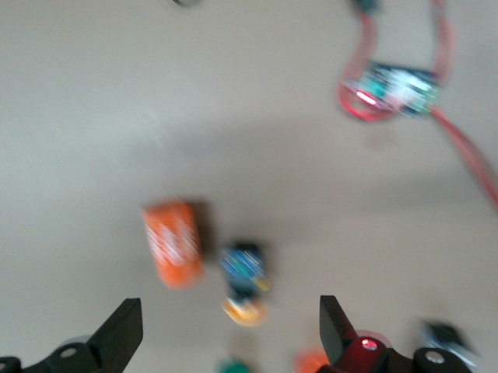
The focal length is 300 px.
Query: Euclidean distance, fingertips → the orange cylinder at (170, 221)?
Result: 15.0 cm
